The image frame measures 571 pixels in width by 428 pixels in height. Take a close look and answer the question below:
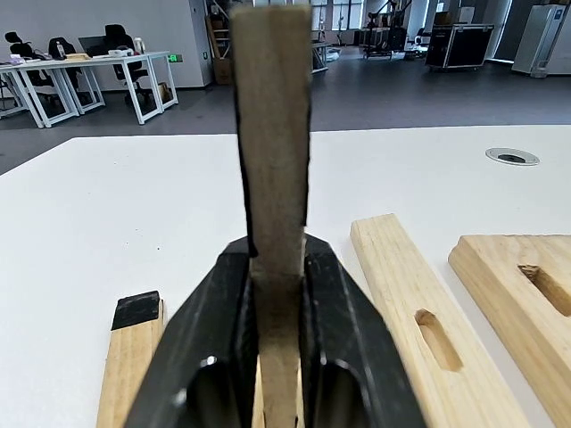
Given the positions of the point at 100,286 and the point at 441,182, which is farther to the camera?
the point at 441,182

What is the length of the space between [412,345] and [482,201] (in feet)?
0.704

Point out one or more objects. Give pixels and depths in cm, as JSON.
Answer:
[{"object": "thin wooden slat", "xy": [272, 134], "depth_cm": 5.2}]

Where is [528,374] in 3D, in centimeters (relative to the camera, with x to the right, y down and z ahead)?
(11.9, 7.2, 13.1)

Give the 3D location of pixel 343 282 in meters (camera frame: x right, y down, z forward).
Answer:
(0.014, 0.013, 0.066)

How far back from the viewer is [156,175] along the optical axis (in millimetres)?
351

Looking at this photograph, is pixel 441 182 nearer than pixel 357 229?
No

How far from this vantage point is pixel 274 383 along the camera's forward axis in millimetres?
85

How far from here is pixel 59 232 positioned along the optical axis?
25.7cm

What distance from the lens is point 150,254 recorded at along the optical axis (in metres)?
0.226

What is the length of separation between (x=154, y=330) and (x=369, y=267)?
133 mm

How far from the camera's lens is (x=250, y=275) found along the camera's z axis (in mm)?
67

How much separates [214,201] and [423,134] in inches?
13.76

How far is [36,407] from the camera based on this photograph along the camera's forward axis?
0.438ft

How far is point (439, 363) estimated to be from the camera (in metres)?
0.127

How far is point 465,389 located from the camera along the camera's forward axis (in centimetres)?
11.1

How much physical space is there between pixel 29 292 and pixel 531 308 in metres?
0.317

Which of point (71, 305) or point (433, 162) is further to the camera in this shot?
point (433, 162)
